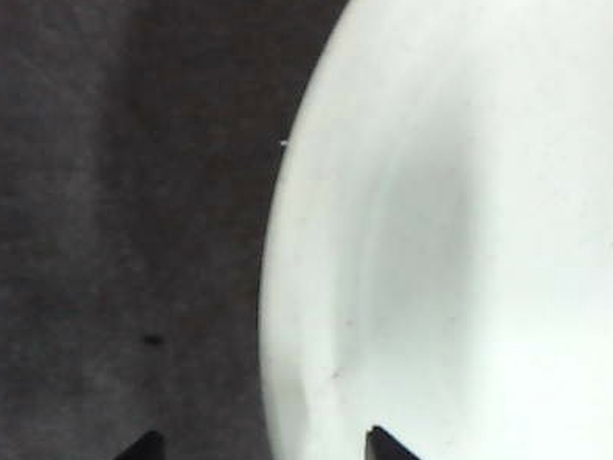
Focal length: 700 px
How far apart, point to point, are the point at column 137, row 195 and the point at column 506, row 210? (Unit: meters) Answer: approximately 0.076 meters
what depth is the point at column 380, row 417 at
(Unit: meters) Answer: approximately 0.146 meters
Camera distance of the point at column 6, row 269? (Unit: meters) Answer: approximately 0.131 meters
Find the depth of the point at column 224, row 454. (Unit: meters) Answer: approximately 0.141 meters
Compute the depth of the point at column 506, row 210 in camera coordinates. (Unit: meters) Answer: approximately 0.150 meters
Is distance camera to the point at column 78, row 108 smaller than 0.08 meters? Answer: nope
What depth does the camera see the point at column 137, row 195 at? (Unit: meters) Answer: approximately 0.135 meters
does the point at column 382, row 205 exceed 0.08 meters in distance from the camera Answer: yep
